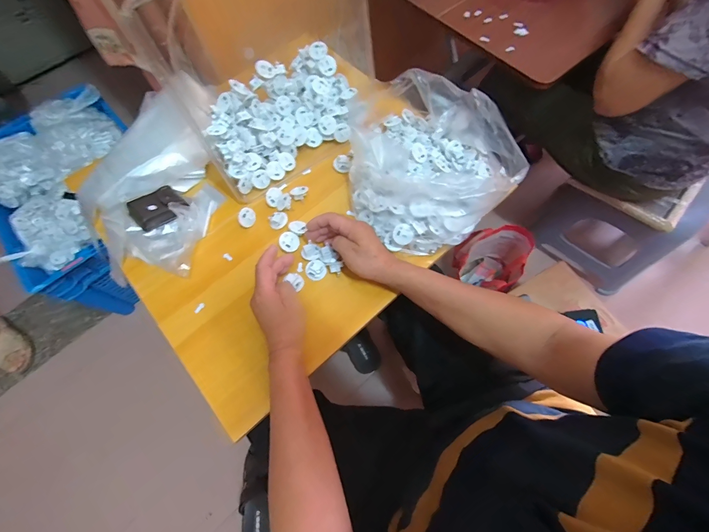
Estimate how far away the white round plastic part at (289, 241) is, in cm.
53.7
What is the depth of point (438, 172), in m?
0.48
